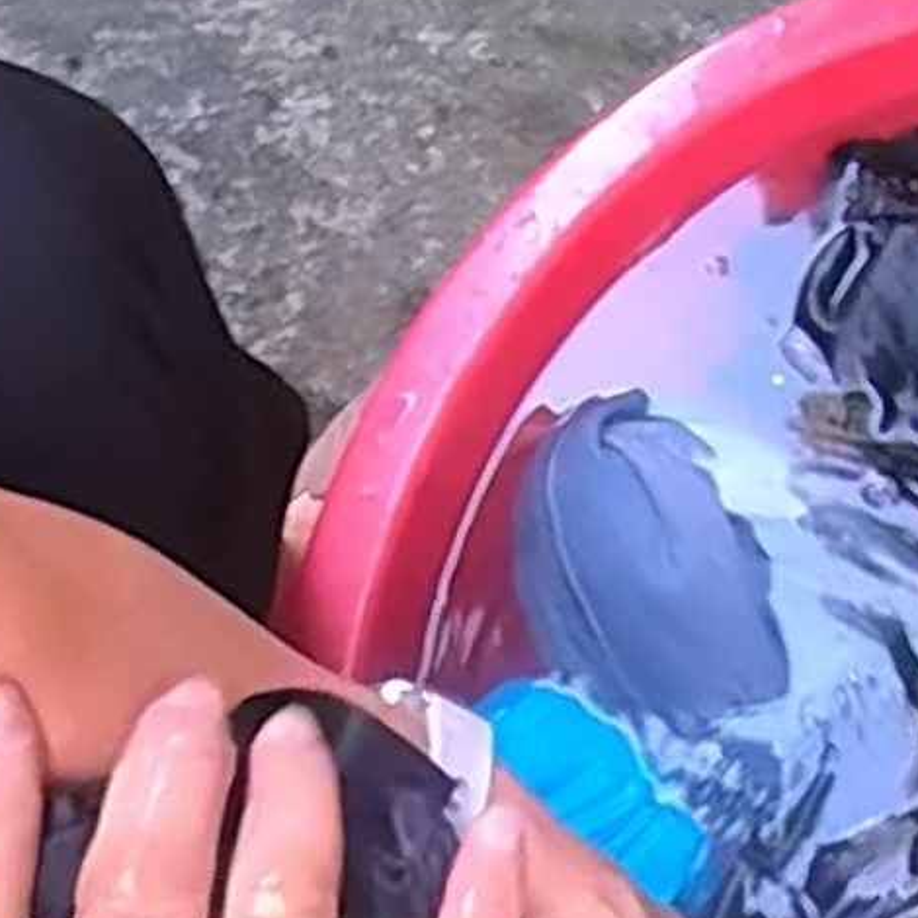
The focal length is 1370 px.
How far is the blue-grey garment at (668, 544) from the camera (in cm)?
56.0
